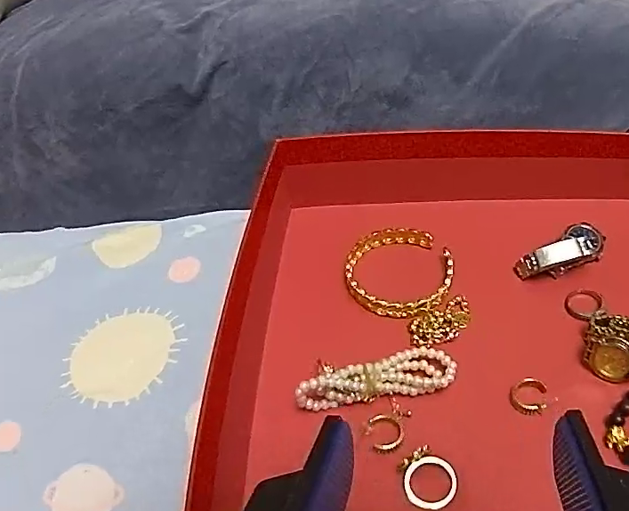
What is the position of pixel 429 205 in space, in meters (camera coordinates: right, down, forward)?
(0.068, -0.030, 0.322)

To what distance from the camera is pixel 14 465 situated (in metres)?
0.23

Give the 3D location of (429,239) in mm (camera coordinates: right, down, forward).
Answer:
(61, -9, 291)

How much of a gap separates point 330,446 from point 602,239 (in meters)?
0.23

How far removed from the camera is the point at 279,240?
306mm

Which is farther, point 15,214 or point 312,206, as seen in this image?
point 15,214

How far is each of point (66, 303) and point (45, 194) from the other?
2.013 feet

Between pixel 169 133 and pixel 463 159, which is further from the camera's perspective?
pixel 169 133

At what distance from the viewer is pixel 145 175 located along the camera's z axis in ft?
2.62

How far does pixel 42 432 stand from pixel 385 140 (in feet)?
0.78

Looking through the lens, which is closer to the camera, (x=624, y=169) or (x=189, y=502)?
(x=189, y=502)

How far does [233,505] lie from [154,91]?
0.65 metres

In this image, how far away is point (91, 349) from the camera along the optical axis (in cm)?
27.7

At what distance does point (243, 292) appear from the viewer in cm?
24.0

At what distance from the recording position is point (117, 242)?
0.34 meters

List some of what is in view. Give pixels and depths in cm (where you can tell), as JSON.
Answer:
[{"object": "gold watch", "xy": [618, 351], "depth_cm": 20.9}, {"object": "gold chain bangle", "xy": [398, 272]}, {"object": "pearl bracelet", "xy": [375, 377]}, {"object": "silver watch", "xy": [560, 253], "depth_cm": 25.5}, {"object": "gold ring", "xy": [429, 482]}]

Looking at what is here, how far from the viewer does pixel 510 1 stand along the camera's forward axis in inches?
24.92

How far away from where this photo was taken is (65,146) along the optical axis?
782 millimetres
